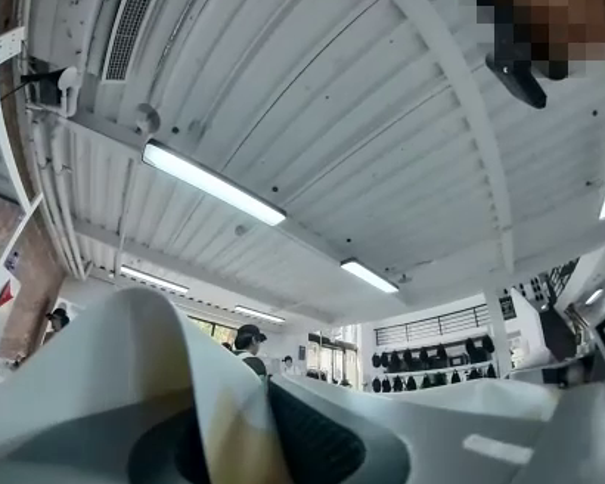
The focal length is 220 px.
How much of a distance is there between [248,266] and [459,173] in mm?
2912

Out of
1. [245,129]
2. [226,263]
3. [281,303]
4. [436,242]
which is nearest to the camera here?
[245,129]

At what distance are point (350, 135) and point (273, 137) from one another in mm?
590

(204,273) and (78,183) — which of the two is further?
(204,273)

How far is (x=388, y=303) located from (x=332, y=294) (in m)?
1.235

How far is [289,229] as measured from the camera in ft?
7.763

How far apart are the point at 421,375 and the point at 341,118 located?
3.655 m

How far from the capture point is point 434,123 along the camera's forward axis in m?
1.558

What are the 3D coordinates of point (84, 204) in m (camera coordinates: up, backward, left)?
(0.595, -2.079, 2.768)

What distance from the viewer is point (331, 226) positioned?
8.419 ft

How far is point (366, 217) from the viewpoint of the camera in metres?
2.449

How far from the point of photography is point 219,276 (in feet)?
11.874

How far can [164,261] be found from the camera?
3.026 meters

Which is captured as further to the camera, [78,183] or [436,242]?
[436,242]

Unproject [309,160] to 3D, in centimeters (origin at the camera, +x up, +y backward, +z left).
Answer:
(69.4, -187.0, -6.6)

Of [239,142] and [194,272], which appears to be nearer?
[239,142]

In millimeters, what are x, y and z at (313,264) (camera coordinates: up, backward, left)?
(-339, -3328, -169)

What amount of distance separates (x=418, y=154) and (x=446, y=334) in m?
8.145

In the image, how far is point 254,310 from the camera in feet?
14.114

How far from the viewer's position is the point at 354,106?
59.15 inches

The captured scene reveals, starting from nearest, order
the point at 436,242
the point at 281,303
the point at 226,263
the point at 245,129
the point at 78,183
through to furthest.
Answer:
the point at 245,129 → the point at 78,183 → the point at 436,242 → the point at 226,263 → the point at 281,303

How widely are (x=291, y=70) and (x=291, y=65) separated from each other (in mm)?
29

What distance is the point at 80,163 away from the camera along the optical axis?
160.3 cm
